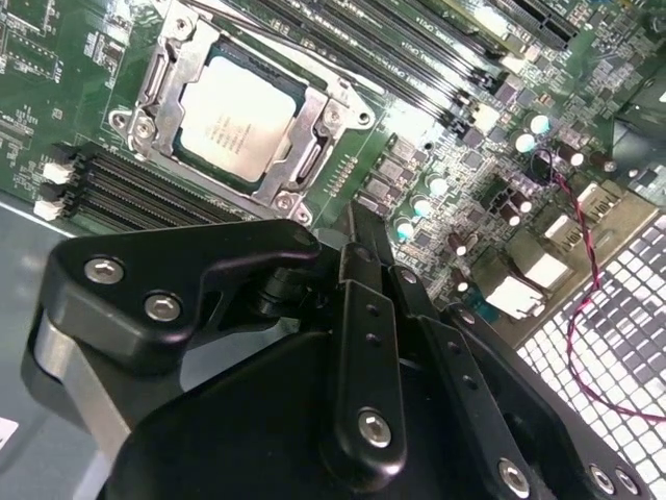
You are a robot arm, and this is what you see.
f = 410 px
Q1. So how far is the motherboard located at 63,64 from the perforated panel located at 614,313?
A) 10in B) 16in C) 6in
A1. A

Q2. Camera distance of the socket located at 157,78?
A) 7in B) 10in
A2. A

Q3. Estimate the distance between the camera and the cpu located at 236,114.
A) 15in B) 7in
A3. B

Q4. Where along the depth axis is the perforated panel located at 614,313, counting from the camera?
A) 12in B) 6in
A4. B

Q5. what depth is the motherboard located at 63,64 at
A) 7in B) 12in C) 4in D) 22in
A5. A

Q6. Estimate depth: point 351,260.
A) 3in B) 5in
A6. B

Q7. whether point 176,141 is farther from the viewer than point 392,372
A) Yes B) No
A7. A

